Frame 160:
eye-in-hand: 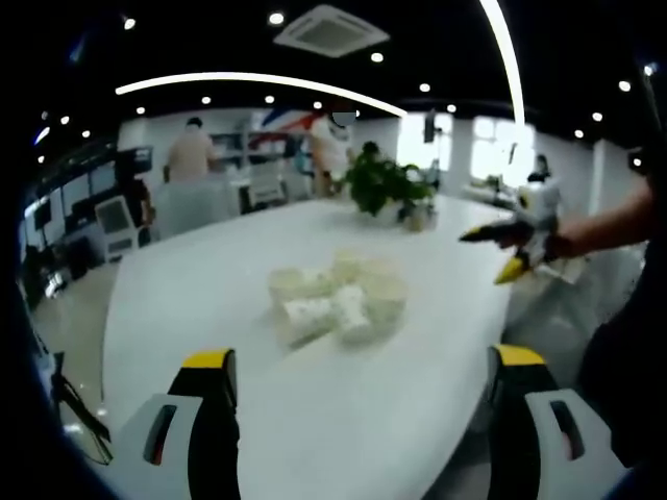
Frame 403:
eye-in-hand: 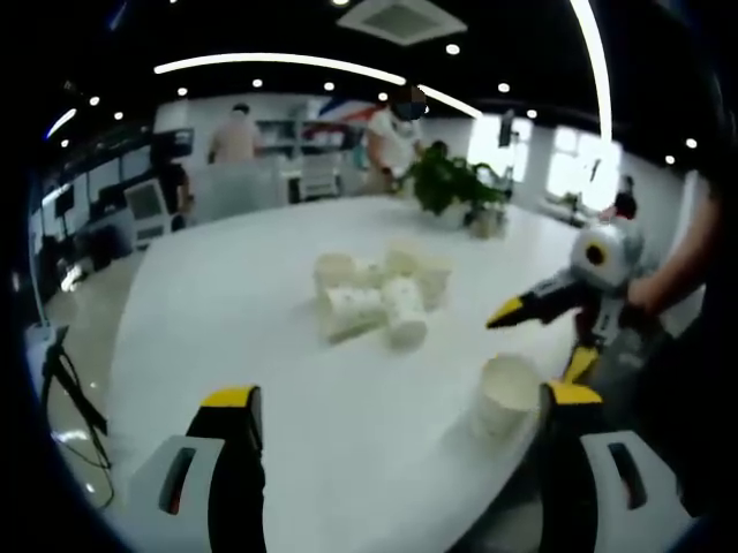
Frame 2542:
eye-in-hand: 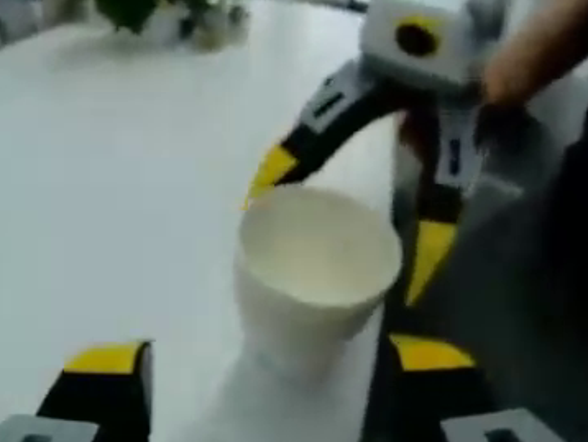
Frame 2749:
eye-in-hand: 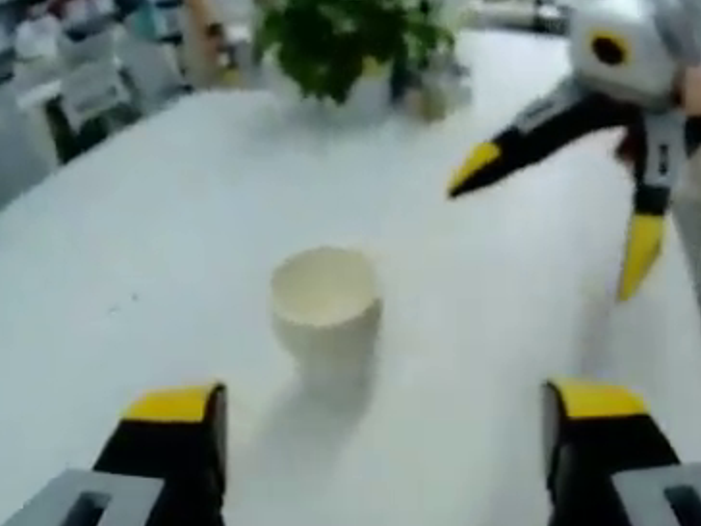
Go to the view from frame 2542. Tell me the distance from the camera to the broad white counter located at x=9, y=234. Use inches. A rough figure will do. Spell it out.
ten inches
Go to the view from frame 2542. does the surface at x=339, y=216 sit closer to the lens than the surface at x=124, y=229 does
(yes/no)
yes
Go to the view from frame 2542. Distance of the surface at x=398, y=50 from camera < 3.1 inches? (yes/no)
no
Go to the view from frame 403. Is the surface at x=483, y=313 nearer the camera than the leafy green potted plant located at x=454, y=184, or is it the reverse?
the surface at x=483, y=313
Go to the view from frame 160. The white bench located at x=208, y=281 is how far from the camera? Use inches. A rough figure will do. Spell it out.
nineteen inches
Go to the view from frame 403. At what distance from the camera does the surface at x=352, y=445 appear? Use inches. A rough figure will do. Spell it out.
eight inches
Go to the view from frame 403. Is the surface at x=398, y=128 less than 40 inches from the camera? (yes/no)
no
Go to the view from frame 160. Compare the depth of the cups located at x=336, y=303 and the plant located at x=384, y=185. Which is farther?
the plant
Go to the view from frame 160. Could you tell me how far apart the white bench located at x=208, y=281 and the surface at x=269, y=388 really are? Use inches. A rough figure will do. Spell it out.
fifteen inches
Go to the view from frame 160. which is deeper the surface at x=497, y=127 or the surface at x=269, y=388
the surface at x=497, y=127
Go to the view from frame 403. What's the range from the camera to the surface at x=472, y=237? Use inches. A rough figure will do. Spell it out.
thirty-four inches
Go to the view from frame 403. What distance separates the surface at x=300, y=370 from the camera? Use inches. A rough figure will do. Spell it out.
eleven inches
